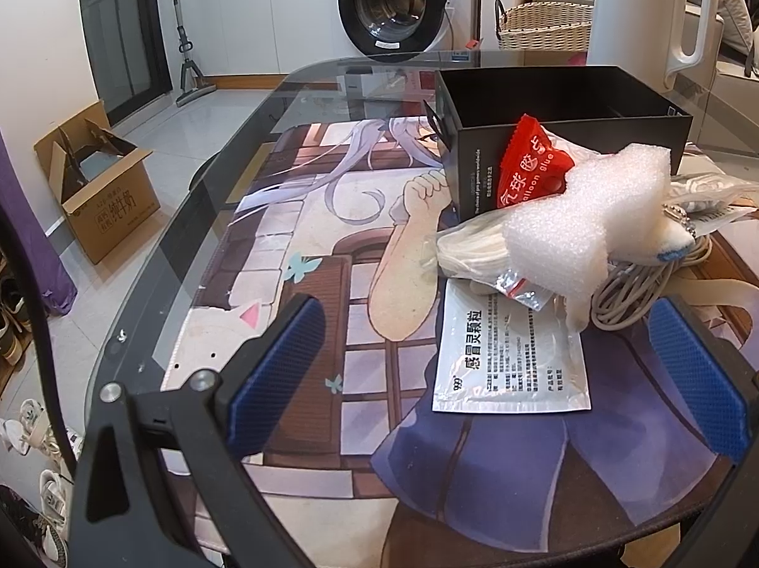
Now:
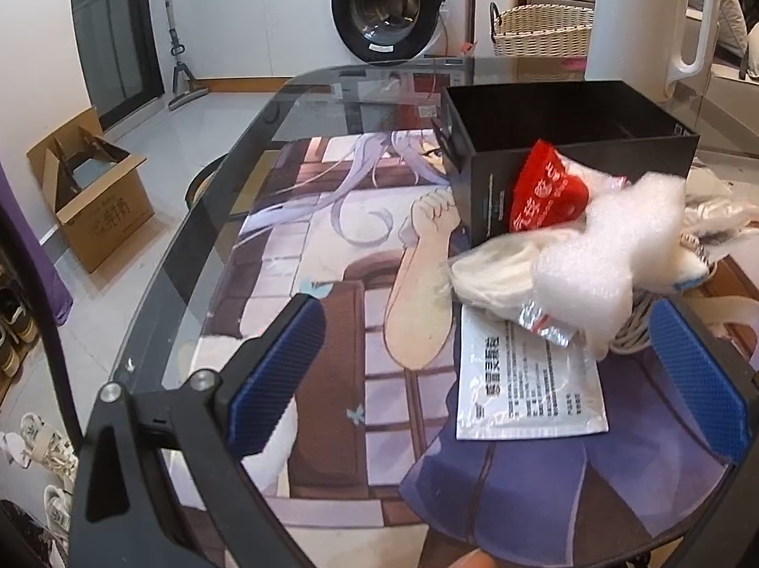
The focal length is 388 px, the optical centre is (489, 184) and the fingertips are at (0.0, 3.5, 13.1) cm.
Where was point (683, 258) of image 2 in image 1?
[667, 227]
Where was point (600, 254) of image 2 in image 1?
[578, 220]
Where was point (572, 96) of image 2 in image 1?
[564, 78]
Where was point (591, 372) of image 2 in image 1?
[575, 347]
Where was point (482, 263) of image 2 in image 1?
[466, 235]
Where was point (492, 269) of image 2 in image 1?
[474, 239]
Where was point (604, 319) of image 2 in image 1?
[580, 286]
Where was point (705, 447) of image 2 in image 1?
[699, 437]
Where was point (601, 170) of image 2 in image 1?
[589, 147]
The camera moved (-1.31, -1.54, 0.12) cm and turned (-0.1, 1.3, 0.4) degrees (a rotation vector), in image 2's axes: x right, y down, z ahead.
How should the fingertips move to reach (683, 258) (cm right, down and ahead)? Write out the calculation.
Match in image 1: (667, 227)
Lens distortion: too large to triangulate
Estimated depth ≈ 15.8 cm
Right of the camera ≈ 8.8 cm
Down from the camera ≈ 3.4 cm
From the fingertips = (right, down, depth) - fingertips = (8.8, 3.4, 15.8) - (0.0, 3.5, 13.1) = (8.8, -0.1, 2.7) cm
Would closing now pinch that exact spot? no
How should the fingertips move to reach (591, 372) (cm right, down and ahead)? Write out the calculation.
Match in image 1: (575, 347)
Lens distortion: too large to triangulate
Estimated depth ≈ 18.0 cm
Right of the camera ≈ 5.3 cm
Down from the camera ≈ 9.8 cm
From the fingertips = (right, down, depth) - fingertips = (5.3, 9.8, 18.0) - (0.0, 3.5, 13.1) = (5.3, 6.3, 4.9) cm
Would closing now pinch that exact spot? no
